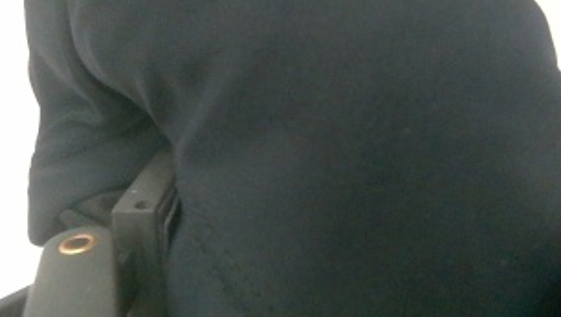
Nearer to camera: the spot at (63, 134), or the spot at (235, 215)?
the spot at (235, 215)

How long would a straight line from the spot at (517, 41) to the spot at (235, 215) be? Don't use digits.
five centimetres

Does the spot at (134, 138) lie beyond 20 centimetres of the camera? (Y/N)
N

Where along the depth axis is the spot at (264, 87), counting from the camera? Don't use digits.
six centimetres

